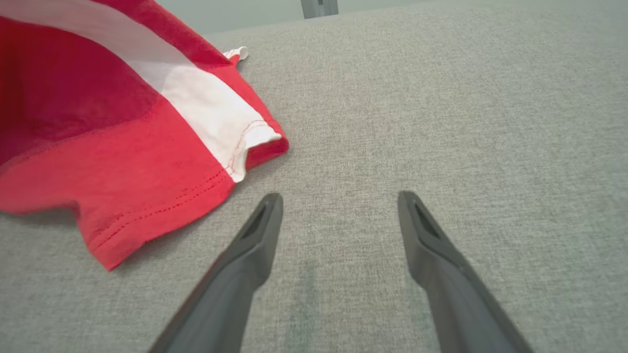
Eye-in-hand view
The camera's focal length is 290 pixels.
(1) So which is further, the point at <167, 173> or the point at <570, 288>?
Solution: The point at <167, 173>.
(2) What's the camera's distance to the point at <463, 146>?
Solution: 6.4 in.
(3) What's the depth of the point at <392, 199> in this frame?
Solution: 5.8 in.
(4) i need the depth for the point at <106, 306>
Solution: 5.5 in.
